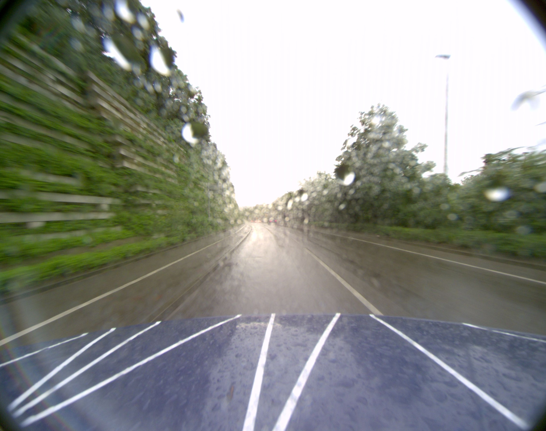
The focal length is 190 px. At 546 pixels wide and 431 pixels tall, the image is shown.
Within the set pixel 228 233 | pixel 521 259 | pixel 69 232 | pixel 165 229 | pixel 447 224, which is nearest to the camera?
pixel 521 259

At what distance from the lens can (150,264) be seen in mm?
6491

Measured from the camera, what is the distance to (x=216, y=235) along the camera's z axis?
53.7 feet

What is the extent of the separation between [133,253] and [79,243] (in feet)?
4.50

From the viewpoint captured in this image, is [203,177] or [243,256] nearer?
[243,256]

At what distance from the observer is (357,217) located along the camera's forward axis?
18.0 meters

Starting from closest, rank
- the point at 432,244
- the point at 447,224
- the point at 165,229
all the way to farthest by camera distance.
the point at 432,244, the point at 447,224, the point at 165,229

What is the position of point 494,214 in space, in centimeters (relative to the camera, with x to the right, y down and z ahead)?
(830, -13, 724)

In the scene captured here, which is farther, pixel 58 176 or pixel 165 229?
pixel 165 229

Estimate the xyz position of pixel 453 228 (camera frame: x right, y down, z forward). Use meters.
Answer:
(8.70, 0.51, 9.29)

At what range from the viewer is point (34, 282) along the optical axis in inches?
152

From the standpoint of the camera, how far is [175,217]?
1170cm

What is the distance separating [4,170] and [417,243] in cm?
1376

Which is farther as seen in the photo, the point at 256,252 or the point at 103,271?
the point at 256,252

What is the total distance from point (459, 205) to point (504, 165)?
206 centimetres

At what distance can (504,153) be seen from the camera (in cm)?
802

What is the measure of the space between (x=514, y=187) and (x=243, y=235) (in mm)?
14793

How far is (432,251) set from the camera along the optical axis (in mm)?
7388

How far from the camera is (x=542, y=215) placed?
19.2 feet

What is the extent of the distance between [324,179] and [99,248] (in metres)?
26.5

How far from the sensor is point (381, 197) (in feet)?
37.6

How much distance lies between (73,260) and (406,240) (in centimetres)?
1265

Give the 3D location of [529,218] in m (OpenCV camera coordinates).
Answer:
(7.99, 0.02, 6.00)
